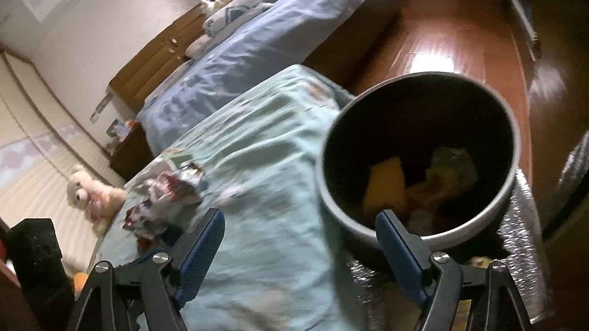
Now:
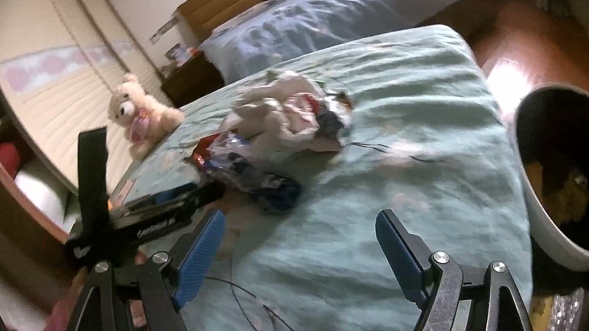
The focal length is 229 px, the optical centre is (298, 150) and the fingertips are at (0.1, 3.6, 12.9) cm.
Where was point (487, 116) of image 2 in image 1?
[289, 147]
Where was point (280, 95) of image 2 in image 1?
[155, 175]
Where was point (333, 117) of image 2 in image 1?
[184, 182]
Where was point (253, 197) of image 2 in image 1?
[156, 241]
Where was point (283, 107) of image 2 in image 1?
[153, 185]
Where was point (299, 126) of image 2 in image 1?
[160, 195]
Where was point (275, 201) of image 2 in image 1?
[167, 241]
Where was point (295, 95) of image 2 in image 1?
[159, 175]
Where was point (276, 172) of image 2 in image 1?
[169, 223]
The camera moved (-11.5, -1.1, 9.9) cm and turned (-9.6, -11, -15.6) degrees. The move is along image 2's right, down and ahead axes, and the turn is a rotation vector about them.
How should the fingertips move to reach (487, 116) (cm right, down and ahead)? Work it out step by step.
Same point in image 1: (289, 147)
Lens distortion: too large to triangulate
Depth ≈ 14.1 cm
Right of the camera ≈ 15.8 cm
Down from the camera ≈ -2.8 cm
Offset = (right, down, depth) - fingertips = (15.8, -2.8, 14.1) - (0.1, 3.6, 12.9) = (15.7, -6.4, 1.2) cm
Between the fingers? no
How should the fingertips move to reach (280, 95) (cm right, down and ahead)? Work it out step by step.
Same point in image 1: (155, 175)
Lens distortion: too large to triangulate
Depth ≈ 17.6 cm
Right of the camera = (x - centre x) × depth / focal length = (280 - 298) × 17.6 / 229 = -1.4 cm
Down from the camera = (y - centre y) × depth / focal length = (95 - 150) × 17.6 / 229 = -4.2 cm
Offset = (right, down, depth) - fingertips = (-1.4, -4.2, 17.6) - (0.1, 3.6, 12.9) = (-1.5, -7.8, 4.7) cm
Between the fingers? no
